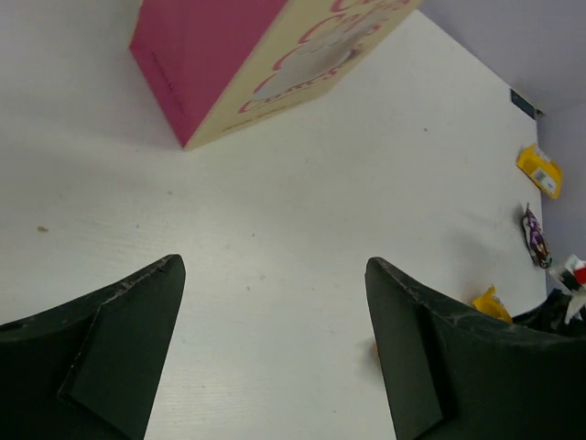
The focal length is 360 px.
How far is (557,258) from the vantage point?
753mm

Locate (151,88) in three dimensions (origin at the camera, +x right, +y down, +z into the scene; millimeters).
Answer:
(-128, -128, 340)

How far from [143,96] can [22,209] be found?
143mm

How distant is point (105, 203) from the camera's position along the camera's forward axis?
12.05 inches

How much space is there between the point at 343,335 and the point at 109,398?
0.37 metres

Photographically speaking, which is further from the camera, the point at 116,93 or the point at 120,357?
the point at 116,93

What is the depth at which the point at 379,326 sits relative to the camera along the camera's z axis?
12.5cm

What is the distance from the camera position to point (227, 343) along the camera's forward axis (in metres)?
0.35

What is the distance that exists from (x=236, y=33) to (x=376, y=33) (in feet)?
0.54

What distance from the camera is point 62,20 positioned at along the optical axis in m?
0.31

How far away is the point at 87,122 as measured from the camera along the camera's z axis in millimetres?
307

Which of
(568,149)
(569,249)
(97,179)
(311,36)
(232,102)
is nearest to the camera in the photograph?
(311,36)

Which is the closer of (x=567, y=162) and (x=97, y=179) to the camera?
(x=97, y=179)

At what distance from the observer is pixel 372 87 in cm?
51.4

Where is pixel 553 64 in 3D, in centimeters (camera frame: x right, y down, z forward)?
(52.4, -31.1, 69.6)

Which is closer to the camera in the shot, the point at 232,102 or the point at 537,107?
the point at 232,102

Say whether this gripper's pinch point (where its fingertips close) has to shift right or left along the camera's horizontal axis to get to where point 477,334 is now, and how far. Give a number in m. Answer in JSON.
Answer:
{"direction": "right", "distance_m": 0.042}

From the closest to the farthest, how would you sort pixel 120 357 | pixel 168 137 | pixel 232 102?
pixel 120 357 → pixel 232 102 → pixel 168 137

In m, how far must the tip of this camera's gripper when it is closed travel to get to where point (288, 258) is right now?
0.25

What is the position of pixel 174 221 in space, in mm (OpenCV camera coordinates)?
(-104, -2, 335)

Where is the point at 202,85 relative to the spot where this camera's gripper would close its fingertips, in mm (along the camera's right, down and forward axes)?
(-58, -121, 123)

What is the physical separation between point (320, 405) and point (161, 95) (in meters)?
0.36

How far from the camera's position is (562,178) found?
783 millimetres

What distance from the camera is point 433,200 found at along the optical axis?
0.56 m

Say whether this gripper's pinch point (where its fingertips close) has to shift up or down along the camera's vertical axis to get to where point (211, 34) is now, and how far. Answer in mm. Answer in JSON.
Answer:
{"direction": "up", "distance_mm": 142}

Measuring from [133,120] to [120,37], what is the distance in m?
0.08

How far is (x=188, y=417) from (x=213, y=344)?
6.5 cm
